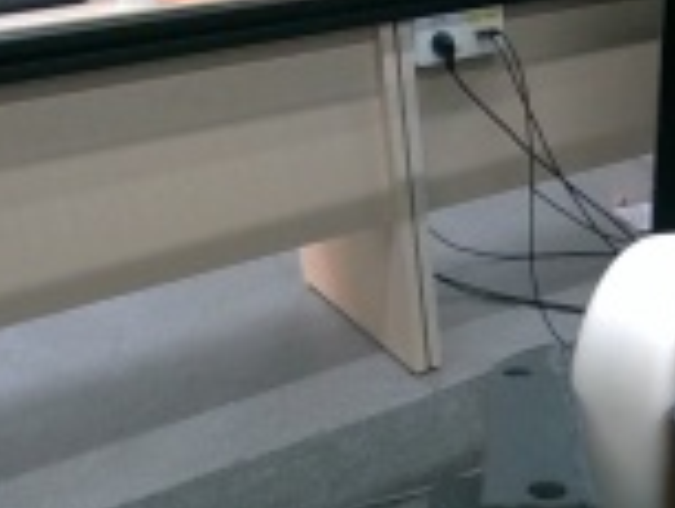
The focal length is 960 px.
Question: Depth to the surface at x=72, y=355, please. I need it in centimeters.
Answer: 215.6 centimeters.

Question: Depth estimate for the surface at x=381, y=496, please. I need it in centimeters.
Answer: 154.8 centimeters.

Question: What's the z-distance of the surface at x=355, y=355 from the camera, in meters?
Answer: 1.983 meters.

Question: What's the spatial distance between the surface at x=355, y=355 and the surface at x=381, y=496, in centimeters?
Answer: 47.4 centimeters.

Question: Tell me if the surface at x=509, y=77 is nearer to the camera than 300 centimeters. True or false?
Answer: True.

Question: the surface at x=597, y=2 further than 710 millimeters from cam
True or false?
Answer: True.

